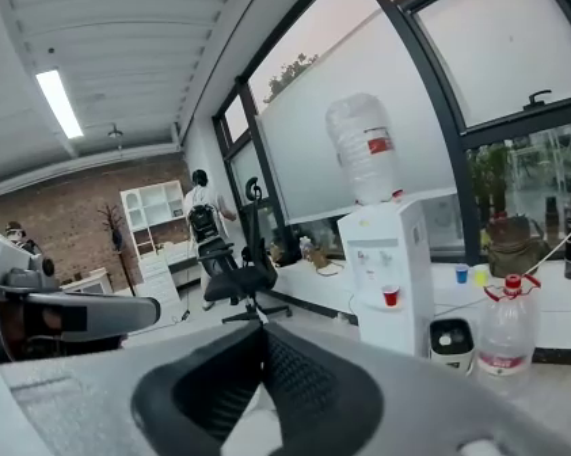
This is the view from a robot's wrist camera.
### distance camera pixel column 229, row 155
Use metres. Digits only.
2.73

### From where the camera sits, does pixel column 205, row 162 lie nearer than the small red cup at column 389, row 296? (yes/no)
no

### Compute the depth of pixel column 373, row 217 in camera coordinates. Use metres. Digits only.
0.80

